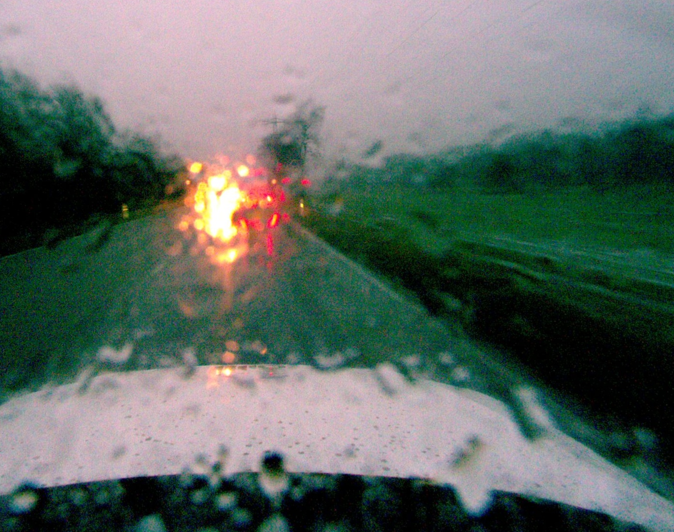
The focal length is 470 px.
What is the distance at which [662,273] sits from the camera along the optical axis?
57.1 ft

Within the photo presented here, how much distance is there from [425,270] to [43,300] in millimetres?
6264

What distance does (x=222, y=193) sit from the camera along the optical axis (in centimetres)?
6552

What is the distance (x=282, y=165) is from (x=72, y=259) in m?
48.0

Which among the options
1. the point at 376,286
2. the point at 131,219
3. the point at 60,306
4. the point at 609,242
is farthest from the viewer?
the point at 609,242

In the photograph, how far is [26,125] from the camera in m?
20.6

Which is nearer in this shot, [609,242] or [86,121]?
[609,242]

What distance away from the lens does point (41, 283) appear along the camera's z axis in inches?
280

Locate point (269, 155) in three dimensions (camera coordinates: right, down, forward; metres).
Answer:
(-8.23, -13.24, 55.66)

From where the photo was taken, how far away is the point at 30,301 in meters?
6.04

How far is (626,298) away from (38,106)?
24216 mm

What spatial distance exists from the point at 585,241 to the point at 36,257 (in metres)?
24.8

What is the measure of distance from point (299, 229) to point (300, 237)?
1.38ft

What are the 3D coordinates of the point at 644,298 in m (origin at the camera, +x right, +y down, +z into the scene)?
(7.09, 0.59, 13.27)

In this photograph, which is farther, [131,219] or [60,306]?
[131,219]

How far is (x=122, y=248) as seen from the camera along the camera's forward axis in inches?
457

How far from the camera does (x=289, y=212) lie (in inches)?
966

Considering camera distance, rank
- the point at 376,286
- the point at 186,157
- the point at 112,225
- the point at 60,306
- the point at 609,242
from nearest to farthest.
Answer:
the point at 60,306 → the point at 376,286 → the point at 112,225 → the point at 609,242 → the point at 186,157

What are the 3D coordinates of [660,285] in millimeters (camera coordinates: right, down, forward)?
(7974, 300, 14227)

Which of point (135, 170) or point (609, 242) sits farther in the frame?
point (135, 170)

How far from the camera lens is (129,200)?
2295cm

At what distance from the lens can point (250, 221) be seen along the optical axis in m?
20.1

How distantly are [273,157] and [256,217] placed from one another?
37.4 m
